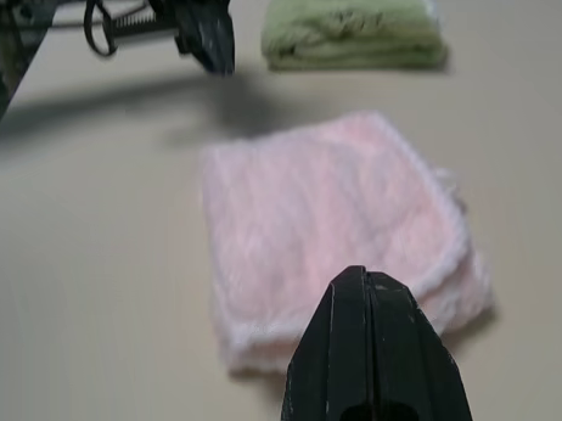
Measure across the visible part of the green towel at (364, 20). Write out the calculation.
Physical size ~ 15.1 cm
Edge pixels: (265, 22), (436, 20)
Size in pixels = sqrt((436 - 265)**2 + (22 - 20)**2) = 171 px
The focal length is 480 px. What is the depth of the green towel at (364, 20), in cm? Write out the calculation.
Depth = focal length * physical size / size in pixels = 480 * 15.1 / 171 = 42.4 cm
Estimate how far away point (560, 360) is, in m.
0.206
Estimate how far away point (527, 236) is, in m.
0.265
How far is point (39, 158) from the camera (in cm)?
31.1
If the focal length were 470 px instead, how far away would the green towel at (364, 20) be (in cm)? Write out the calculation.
Depth = focal length * physical size / size in pixels = 470 * 15.1 / 171 = 41.5 cm
